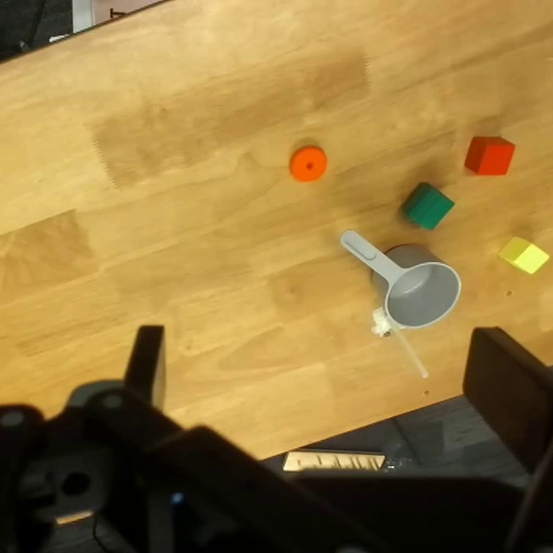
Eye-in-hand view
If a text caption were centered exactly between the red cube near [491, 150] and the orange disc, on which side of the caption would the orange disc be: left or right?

Left.

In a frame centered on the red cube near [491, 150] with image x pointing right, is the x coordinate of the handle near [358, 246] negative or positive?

Negative.

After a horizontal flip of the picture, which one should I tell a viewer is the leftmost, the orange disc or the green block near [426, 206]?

The green block.

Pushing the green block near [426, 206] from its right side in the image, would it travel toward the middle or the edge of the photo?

The middle.

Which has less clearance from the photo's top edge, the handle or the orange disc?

The orange disc.

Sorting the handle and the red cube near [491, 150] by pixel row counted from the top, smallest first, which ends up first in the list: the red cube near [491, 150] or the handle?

The red cube.

